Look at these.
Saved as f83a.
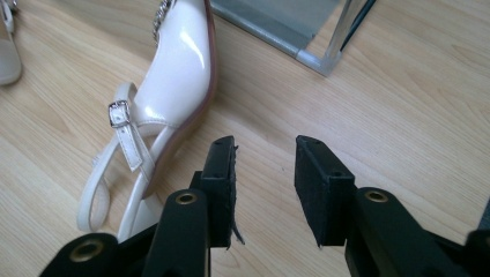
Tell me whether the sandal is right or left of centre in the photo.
left
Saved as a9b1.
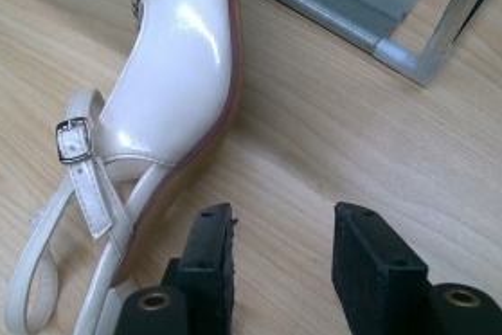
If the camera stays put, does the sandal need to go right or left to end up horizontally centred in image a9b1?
right
